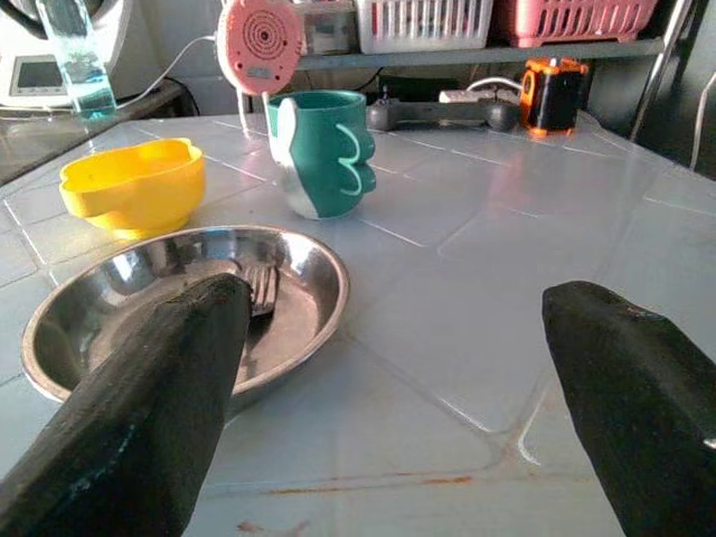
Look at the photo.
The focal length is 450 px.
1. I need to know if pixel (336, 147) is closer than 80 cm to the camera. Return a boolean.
True
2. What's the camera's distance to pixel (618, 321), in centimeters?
7.6 cm.
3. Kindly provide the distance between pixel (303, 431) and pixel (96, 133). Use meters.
That's roughly 0.711 m.
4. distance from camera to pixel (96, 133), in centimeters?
The camera is 72.0 cm from pixel (96, 133).
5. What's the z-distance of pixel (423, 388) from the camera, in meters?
It's roughly 0.220 m from the lens.
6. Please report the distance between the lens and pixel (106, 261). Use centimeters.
About 27.1 cm.
